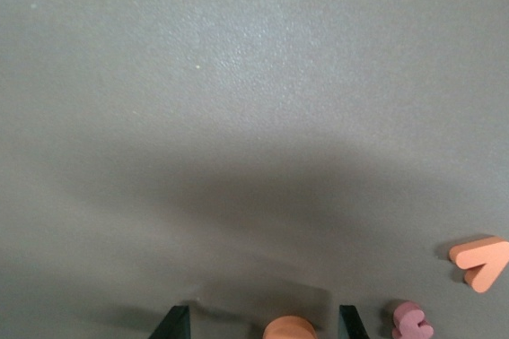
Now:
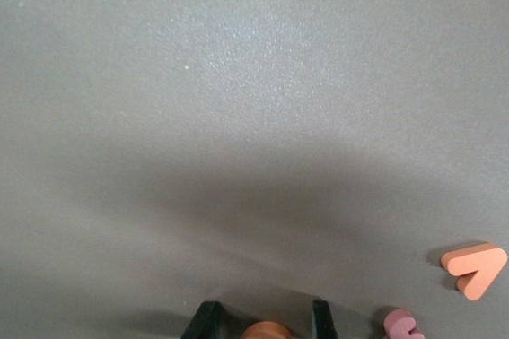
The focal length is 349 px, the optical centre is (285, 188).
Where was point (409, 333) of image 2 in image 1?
[418, 325]
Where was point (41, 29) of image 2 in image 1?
[54, 30]
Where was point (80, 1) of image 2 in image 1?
[92, 2]
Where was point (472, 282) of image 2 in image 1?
[480, 275]
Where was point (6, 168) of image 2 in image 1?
[21, 168]
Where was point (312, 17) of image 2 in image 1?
[322, 16]
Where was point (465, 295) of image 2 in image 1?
[473, 288]
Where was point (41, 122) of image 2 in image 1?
[55, 122]
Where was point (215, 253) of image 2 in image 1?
[227, 249]
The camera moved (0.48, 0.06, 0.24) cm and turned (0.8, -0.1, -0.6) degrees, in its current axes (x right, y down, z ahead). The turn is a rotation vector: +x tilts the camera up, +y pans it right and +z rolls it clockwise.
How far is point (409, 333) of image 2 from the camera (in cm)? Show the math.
Match in image 1: (418, 325)
Lens distortion: small
Without the rotation = (418, 325) rotated by (-0.8, 0.1, 0.6) degrees = (418, 332)
Shift in x = 418 − 409 = 9 px, too small to triangulate
Depth ≈ 15.7 cm
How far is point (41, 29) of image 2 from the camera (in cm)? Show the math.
Match in image 1: (54, 30)
Lens distortion: small
Without the rotation = (54, 30) rotated by (-0.8, 0.1, 0.6) degrees = (58, 34)
Shift in x = 58 − 41 = 17 px
Pixels from centre = 58 − 285 = -227 px
Depth = (focal length × move right − pixels from centre × move ahead) / shift = (349 × 0.48 − (-227) × 0.24) / 17 = (167.52 − (-54.48)) / 17 = 222 / 17 = 13.1 cm
